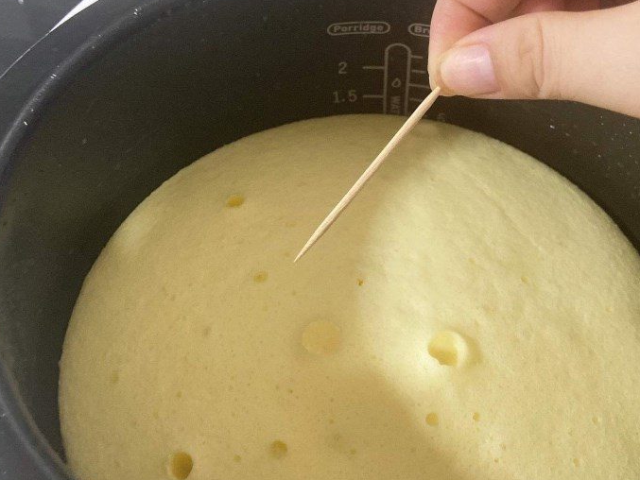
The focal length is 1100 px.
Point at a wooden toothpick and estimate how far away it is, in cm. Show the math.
Pixel: (370, 170)
Opposite edges: (294, 261), (438, 87)
Size in the image = sqrt((438 - 294)**2 + (261 - 87)**2) = 226 px
True size ~ 5.5 cm
Distance = focal length * true size / size in the image = 1100 * 5.5 / 226 = 26.8 cm
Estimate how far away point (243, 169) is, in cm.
32.2
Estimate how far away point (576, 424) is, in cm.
28.1
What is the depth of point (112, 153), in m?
0.301
